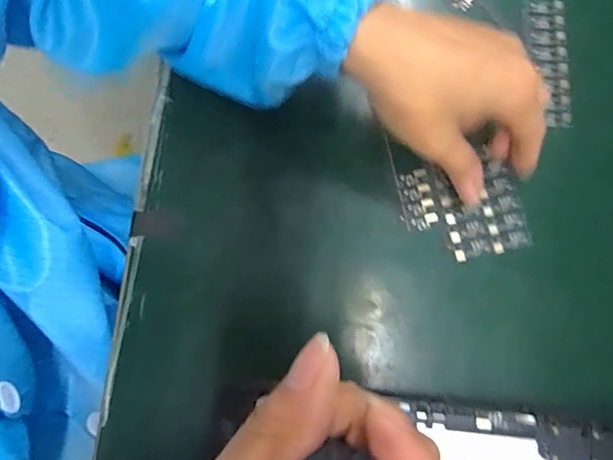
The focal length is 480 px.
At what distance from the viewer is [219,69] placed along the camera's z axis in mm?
274

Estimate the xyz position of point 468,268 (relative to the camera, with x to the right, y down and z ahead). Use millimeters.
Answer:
(102, 24, 298)

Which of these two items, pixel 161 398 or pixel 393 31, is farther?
pixel 161 398

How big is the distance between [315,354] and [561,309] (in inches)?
9.32

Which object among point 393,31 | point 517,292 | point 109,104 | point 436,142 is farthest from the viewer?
point 109,104

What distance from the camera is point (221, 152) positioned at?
33.4 centimetres

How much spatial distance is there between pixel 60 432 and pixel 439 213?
31.6cm

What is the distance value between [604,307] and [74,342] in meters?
0.34

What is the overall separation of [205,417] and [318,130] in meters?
0.20

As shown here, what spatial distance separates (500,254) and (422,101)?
0.403 ft

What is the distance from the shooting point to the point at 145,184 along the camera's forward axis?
0.32 metres

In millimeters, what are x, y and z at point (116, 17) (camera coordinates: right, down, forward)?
(-107, -121, 280)

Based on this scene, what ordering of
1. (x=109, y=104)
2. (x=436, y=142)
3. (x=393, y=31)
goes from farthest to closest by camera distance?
(x=109, y=104)
(x=436, y=142)
(x=393, y=31)

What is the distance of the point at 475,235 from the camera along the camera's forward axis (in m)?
0.30

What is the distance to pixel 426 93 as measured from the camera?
0.23 m

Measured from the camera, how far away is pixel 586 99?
32.9 centimetres

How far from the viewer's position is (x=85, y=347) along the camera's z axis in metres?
0.30

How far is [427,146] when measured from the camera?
25.5cm

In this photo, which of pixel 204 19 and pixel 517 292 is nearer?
pixel 204 19

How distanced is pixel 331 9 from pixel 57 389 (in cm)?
31.3

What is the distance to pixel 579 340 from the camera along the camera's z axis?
0.31m

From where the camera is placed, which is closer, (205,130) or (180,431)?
(180,431)

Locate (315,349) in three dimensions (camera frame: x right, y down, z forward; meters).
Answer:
(0.003, 0.035, 0.140)
